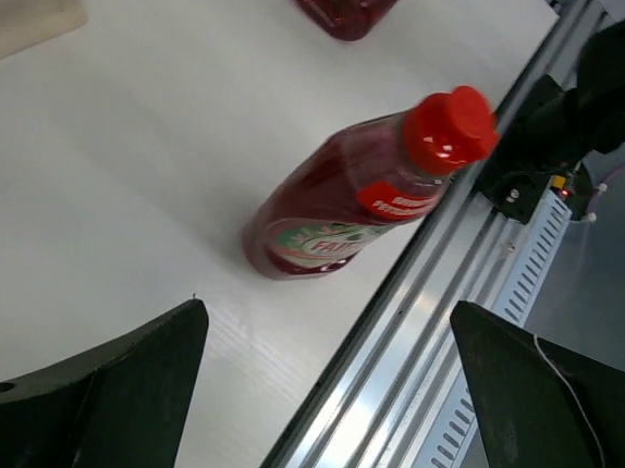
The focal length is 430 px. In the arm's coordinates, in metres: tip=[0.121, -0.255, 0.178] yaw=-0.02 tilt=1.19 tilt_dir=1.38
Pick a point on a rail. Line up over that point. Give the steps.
Rail: at (424, 320)
Going straight down, the gripper lands at: (241, 348)
Error right in the image ≈ 0.153 m
Error up in the image ≈ 0.030 m
Image right, in the arm's axes = (cos(yaw), sin(yaw)) = (cos(-0.02), sin(-0.02)) = (1.000, -0.020)
Image up, in the arm's axes = (-sin(yaw), cos(yaw)) = (0.020, 1.000)
Move = error right × image right + error up × image up = 0.153 × (1.000, -0.020) + 0.030 × (0.020, 1.000) = (0.154, 0.027) m
Goal = tip + move = (0.121, -0.255) + (0.154, 0.027) = (0.275, -0.228) m
Length of the move = √(0.154² + 0.027²) = 0.156 m
Lined up before moving (within 0.02 m)? 0.156 ≥ 0.02, so no
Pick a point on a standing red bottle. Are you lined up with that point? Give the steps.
Standing red bottle: at (358, 201)
Going straight down, the gripper lands at: (241, 348)
Error right in the image ≈ 0.020 m
Error up in the image ≈ 0.054 m
Image right, in the arm's axes = (cos(yaw), sin(yaw)) = (cos(-0.02), sin(-0.02)) = (1.000, -0.020)
Image up, in the arm's axes = (-sin(yaw), cos(yaw)) = (0.020, 1.000)
Move = error right × image right + error up × image up = 0.020 × (1.000, -0.020) + 0.054 × (0.020, 1.000) = (0.021, 0.054) m
Goal = tip + move = (0.121, -0.255) + (0.021, 0.054) = (0.142, -0.201) m
Length of the move = √(0.021² + 0.054²) = 0.058 m
Lined up (within 0.02 m)? 0.058 ≥ 0.02, so no
